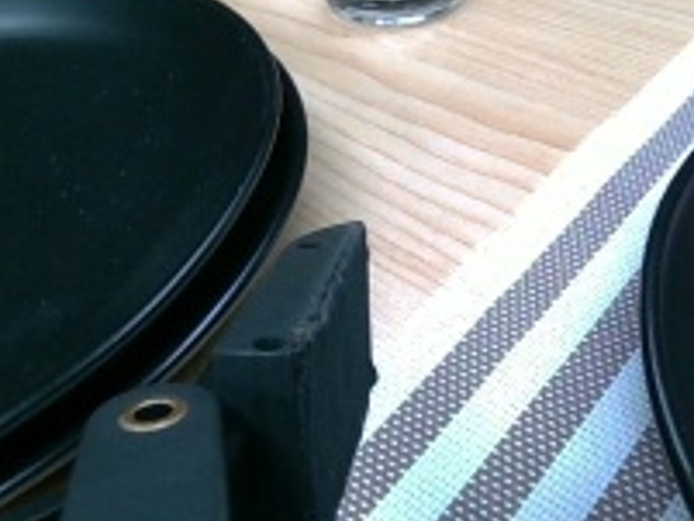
Q1. Give me the depth of the point at column 536, row 243. Report lengths in inches.
A1. 7.4 inches.

Q2. Give me the depth of the point at column 675, row 87. Report lengths in inches.
A2. 9.0 inches.

Q3. Give me the depth of the point at column 91, row 119. Report lengths in inches.
A3. 8.8 inches.

Q4. Give me the depth of the point at column 46, row 381. Report lengths in inches.
A4. 5.3 inches.

